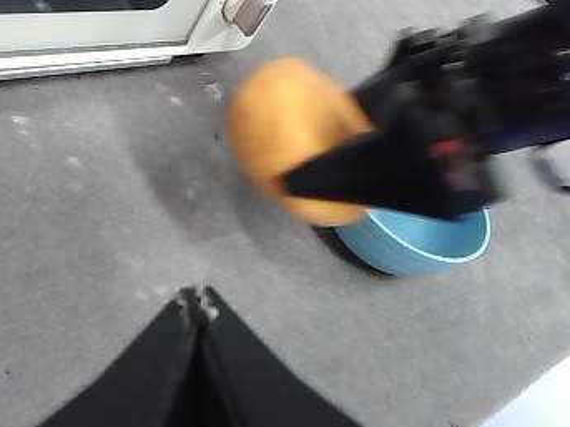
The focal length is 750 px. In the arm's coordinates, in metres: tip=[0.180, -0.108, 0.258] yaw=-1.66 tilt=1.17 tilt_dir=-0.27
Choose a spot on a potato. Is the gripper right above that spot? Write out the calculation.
Potato: at (293, 135)
Where the gripper would land: below the picture
Error right in the picture ≈ 0.104 m
Error up in the picture ≈ 0.209 m
Picture right, in the arm's axes = (cos(yaw), sin(yaw)) = (cos(-1.66), sin(-1.66)) = (-0.089, -0.996)
Picture up, in the arm's axes = (-sin(yaw), cos(yaw)) = (0.996, -0.089)
Move = error right * picture right + error up * picture up = 0.104 * (-0.089, -0.996) + 0.209 * (0.996, -0.089) = (0.199, -0.122) m
New position = tip + move = (0.180, -0.108) + (0.199, -0.122) = (0.379, -0.230) m
Distance to move = sqrt(0.199^2 + (-0.122)^2) = 0.233 m
Lined up (within 0.02 m)? 0.233 >= 0.02, so no
